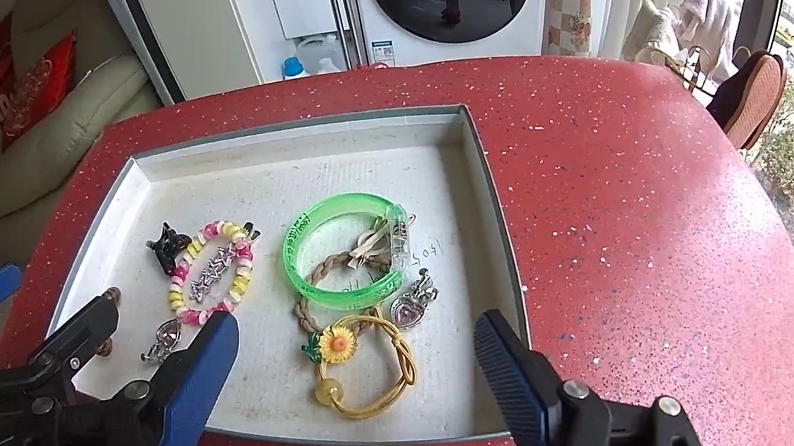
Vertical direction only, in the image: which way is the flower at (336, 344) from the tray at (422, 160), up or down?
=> Down
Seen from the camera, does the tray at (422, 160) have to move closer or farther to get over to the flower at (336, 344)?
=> Closer
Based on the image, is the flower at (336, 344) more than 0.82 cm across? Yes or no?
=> Yes
